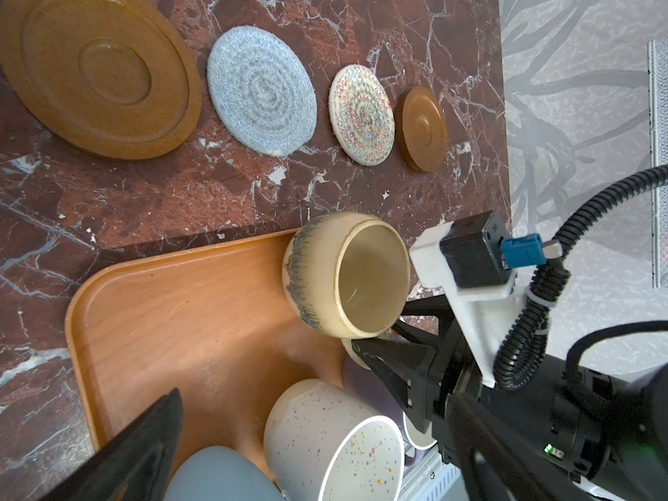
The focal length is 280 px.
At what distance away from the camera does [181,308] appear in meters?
0.210

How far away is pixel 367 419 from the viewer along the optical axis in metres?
0.207

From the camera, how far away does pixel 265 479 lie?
0.654 ft

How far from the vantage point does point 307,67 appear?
0.290 m

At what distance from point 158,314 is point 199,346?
40 mm

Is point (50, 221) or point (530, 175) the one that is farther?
point (530, 175)

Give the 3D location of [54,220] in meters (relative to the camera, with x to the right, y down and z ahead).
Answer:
(-0.177, -0.018, 0.165)

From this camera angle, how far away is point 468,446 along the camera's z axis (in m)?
0.088

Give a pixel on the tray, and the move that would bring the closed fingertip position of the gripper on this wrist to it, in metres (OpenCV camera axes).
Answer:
(175, 312), offset (-0.114, -0.006, 0.114)

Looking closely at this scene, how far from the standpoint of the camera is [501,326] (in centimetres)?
16.5

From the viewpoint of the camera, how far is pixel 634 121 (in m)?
0.538

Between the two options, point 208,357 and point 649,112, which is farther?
point 649,112

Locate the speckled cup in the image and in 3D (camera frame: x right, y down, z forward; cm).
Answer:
[319,437], at (-1.1, 12.5, 20.1)

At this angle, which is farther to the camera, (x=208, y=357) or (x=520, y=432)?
(x=208, y=357)

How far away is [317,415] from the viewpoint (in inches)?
8.55

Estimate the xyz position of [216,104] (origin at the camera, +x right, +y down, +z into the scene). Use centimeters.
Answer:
(-9.7, -11.2, 22.4)

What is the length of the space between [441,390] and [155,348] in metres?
0.202

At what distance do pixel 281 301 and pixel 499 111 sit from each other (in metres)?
0.593

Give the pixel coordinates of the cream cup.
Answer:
(349,278)

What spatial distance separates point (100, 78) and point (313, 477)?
11.20 inches
